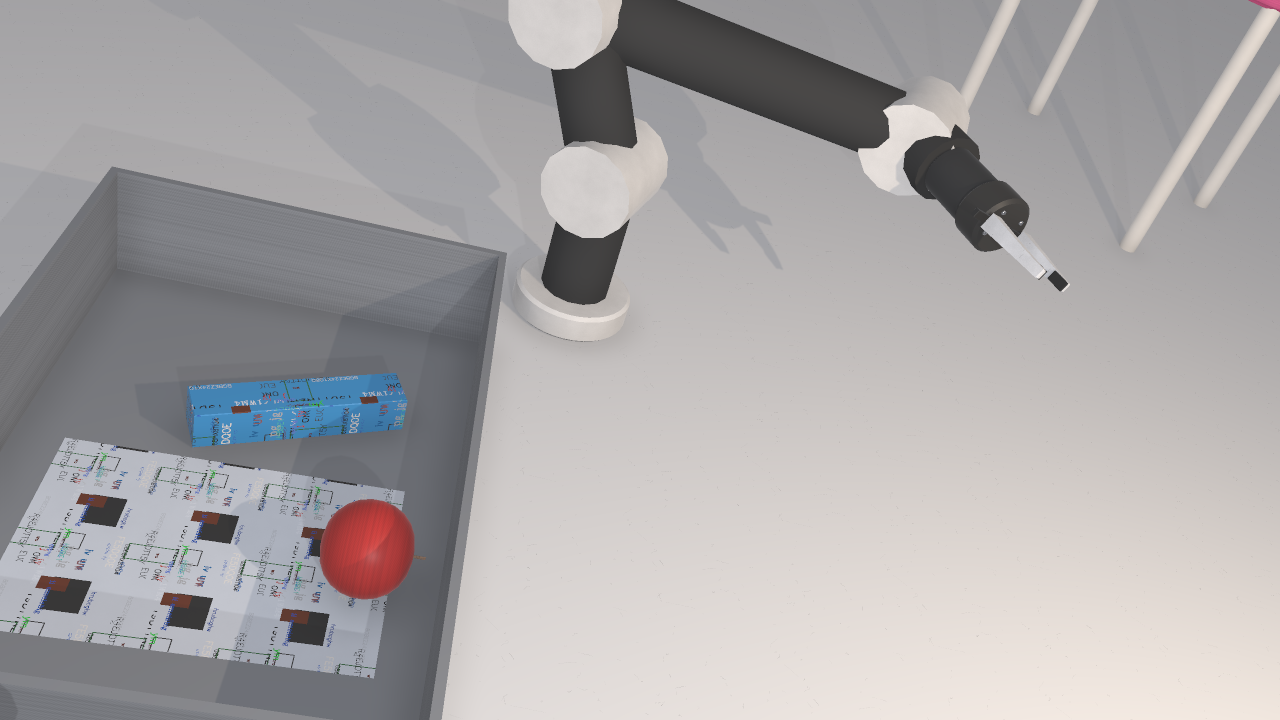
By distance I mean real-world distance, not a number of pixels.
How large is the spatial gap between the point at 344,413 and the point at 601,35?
0.45 meters

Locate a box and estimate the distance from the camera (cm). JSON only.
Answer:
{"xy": [294, 408], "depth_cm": 106.6}

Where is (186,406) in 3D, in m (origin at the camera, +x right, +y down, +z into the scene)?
(-0.418, 0.043, 1.066)

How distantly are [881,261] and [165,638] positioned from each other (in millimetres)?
1141

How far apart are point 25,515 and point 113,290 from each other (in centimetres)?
31.9

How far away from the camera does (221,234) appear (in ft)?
3.92

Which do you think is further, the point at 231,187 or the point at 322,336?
the point at 231,187

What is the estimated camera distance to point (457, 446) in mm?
1140

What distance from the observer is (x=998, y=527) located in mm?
1274

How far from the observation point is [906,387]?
144.8 cm

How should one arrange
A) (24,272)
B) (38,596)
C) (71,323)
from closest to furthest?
(38,596) → (71,323) → (24,272)

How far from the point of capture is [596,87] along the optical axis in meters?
1.20

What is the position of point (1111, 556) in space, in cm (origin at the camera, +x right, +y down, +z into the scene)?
(52.4, 21.9, 128.7)

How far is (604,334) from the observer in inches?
52.92

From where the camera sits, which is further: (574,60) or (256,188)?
(256,188)

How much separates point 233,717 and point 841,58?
1948 millimetres

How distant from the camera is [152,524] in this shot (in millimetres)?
967

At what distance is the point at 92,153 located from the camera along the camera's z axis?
1375 mm
